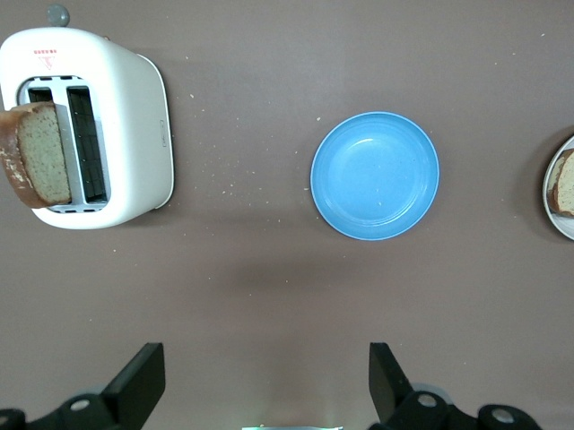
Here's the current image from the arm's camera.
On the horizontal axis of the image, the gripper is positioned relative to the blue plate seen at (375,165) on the left.
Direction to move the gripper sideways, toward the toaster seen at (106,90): left.
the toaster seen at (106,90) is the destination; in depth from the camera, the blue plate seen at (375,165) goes closer
